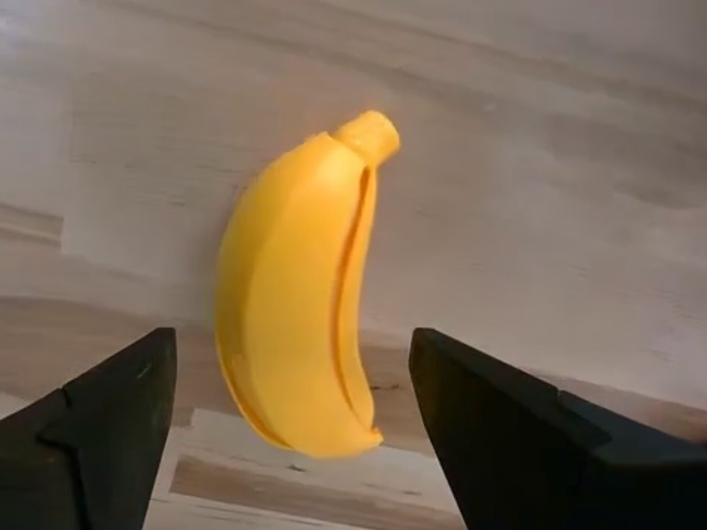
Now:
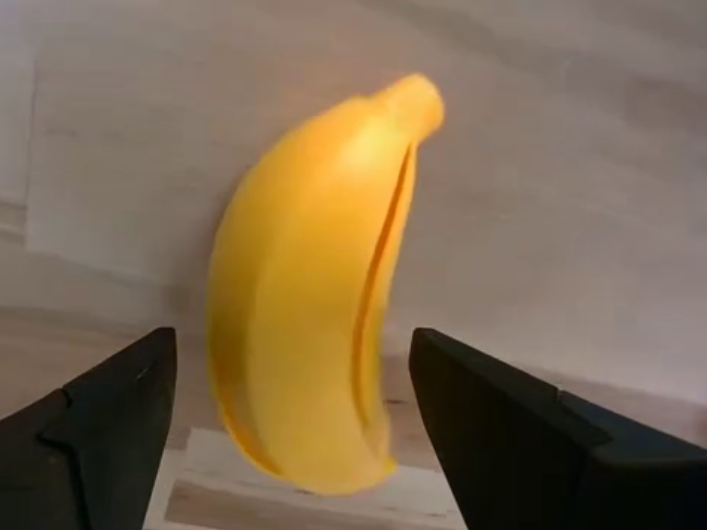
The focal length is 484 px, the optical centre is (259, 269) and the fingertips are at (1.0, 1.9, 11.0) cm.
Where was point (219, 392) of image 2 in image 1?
[226, 369]
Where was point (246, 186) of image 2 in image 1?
[243, 204]
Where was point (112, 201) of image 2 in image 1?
[132, 214]
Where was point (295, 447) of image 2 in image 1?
[293, 421]
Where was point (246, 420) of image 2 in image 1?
[249, 394]
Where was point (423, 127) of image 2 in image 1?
[381, 153]
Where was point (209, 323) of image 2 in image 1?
[215, 315]
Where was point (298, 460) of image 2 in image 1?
[295, 432]
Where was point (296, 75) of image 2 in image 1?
[277, 113]
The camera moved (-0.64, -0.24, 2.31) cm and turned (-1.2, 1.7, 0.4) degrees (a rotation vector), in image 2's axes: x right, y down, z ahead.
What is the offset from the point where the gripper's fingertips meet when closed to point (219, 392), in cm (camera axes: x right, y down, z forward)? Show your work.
Match in image 1: (226, 369)
Lens distortion: small
With the camera's turn undone = (226, 369) rotated by (1.2, -1.7, -0.4) degrees = (212, 359)
Shift in y = 359 - 392 = -33 px
Pixels from centre = 359 - 269 = 90 px
Depth = (focal length * move down - pixels from centre * move ahead) / shift = (484 * (-0.24) - 90 * 2.31) / (-33) = (-116.16 - 207.9) / (-33) = -324.06 / (-33) = 9.8 cm
Right of the camera = (x - centre x) * depth / focal length = (219 - 259) * 9.8 / 484 = -0.8 cm
Down from the camera = (y - centre y) * depth / focal length = (392 - 269) * 9.8 / 484 = 2.5 cm
Offset = (right, down, depth) - fingertips = (-0.8, 2.5, 9.8) - (1.0, 1.9, 11.0) = (-1.8, 0.6, -1.2) cm
Would the fingertips close on that exact spot? yes
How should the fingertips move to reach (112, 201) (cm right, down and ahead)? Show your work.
Match in image 1: (132, 214)
Lens distortion: small
With the camera's turn undone = (132, 214) rotated by (1.2, -1.7, -0.4) degrees = (116, 204)
Shift in x = 116 - 112 = 4 px, too small to triangulate
Depth ≈ 10.3 cm
Right of the camera = (x - centre x) * depth / focal length = (112 - 259) * 10.3 / 484 = -3.1 cm
Down from the camera = (y - centre y) * depth / focal length = (201 - 269) * 10.3 / 484 = -1.4 cm
Offset = (right, down, depth) - fingertips = (-3.1, -1.4, 10.3) - (1.0, 1.9, 11.0) = (-4.1, -3.3, -0.7) cm
Would the fingertips close on that exact spot? no
